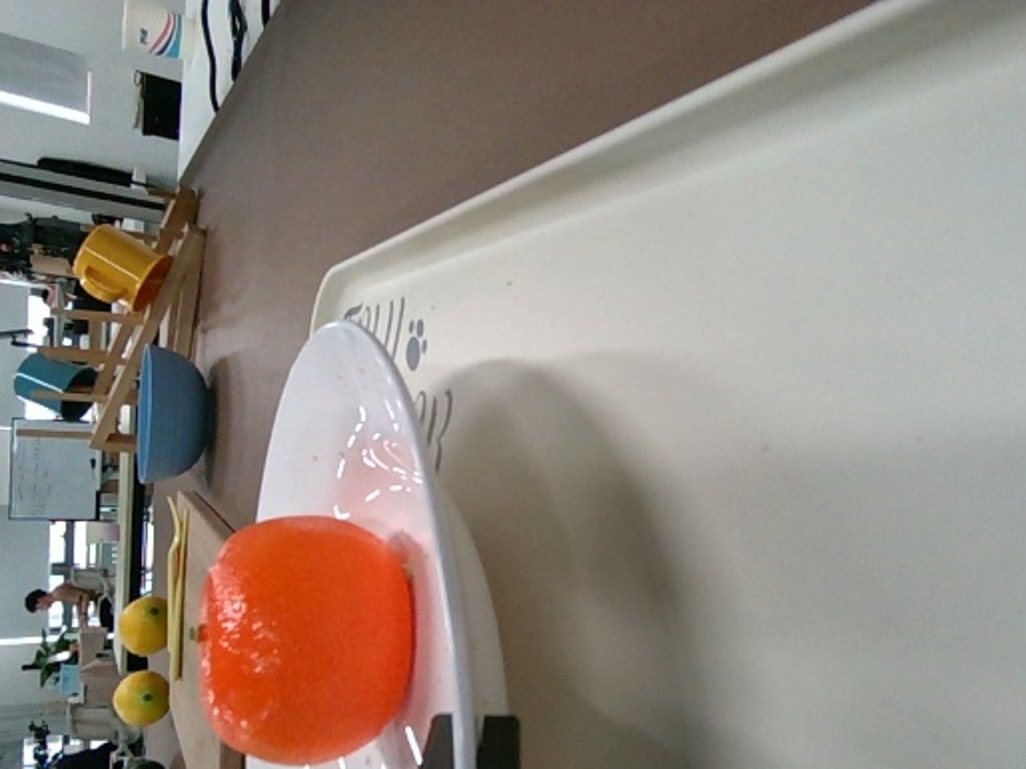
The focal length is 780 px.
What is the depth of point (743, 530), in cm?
14.2
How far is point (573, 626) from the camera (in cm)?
19.1
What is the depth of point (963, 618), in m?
0.11
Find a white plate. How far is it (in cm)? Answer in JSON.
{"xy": [348, 458], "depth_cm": 25.0}
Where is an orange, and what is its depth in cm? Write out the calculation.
Pixel: (308, 640)
Endpoints: (305, 516), (305, 764)
Apparent span = 764 - 516 = 248 px
Physical span: about 6.4 cm
Distance from the camera = focal length * physical span / apparent span = 780 * 6.4 / 248 = 20.1 cm
